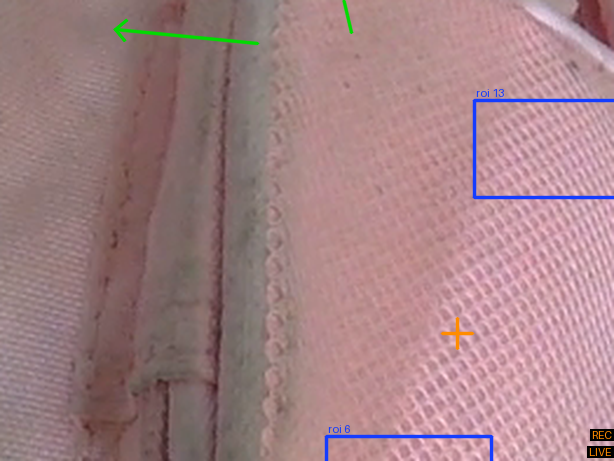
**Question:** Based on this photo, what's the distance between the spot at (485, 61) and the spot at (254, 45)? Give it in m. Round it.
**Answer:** 0.04 m

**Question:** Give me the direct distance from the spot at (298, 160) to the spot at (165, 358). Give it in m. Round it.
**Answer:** 0.03 m

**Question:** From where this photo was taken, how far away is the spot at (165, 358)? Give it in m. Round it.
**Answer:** 0.09 m

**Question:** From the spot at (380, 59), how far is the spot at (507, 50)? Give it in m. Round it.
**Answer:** 0.03 m

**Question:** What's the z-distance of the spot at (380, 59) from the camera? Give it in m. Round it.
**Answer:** 0.12 m

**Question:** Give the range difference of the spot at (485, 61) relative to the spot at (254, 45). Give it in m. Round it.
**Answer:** 0.03 m

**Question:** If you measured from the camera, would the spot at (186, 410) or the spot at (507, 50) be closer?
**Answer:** the spot at (186, 410)

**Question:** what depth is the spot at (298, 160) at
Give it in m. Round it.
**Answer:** 0.10 m

